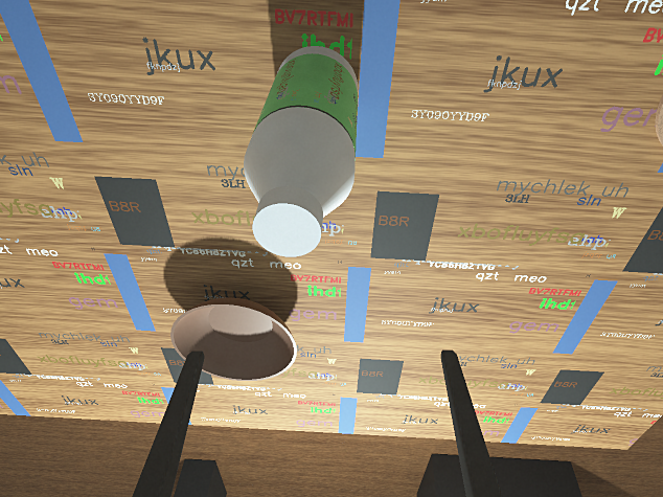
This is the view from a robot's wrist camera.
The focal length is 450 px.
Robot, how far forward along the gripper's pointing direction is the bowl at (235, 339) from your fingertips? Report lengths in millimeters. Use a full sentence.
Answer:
The forward offset of the bowl at (235, 339) from the gripper's fingertips along the gripper's axis is 225 mm.
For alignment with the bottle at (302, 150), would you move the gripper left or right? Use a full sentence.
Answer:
Horizontally, the bottle at (302, 150) is offset from the gripper to the left.
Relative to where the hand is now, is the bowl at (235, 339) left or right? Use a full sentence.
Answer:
Aligning the TCP with the bowl at (235, 339) requires a shift to the left.
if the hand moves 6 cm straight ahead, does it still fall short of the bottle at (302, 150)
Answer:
Yep.
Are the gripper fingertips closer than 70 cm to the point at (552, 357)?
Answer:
Yep.
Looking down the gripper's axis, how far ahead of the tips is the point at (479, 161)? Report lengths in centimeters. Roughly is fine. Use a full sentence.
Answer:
Only counting the approach direction, the point at (479, 161) is forward of the fingertip plane by 22 cm.
